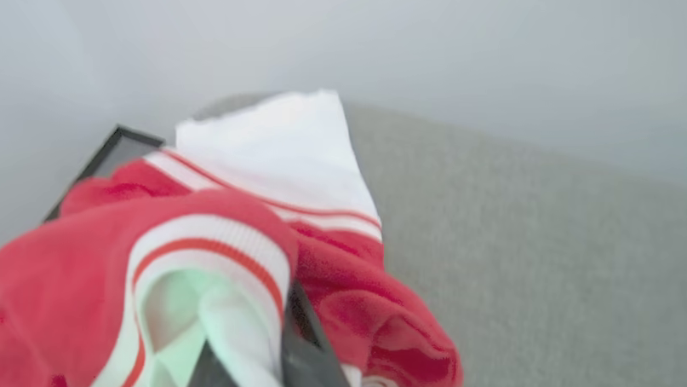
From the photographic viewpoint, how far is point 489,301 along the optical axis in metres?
0.238

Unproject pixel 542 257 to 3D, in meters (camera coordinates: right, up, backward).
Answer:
(0.111, -0.036, -0.255)

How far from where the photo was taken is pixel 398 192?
281 mm

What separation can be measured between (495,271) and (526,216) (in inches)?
1.76

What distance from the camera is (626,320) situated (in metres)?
0.233

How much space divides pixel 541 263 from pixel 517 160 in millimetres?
77

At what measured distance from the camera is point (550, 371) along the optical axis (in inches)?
8.52

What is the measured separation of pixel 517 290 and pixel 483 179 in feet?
0.253

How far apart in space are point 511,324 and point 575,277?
0.158 ft

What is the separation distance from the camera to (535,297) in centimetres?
24.0

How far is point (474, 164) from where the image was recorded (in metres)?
0.296

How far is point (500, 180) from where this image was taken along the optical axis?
288 mm

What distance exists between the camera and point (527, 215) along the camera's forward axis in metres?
0.272

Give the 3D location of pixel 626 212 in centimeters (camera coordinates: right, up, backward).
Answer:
(16.6, -1.2, -27.6)

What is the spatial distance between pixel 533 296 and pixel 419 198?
0.275 ft

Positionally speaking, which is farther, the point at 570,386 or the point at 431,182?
the point at 431,182

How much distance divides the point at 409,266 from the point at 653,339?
123mm

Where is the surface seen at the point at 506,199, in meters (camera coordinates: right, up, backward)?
(0.098, -0.005, -0.279)

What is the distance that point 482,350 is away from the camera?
22.1cm
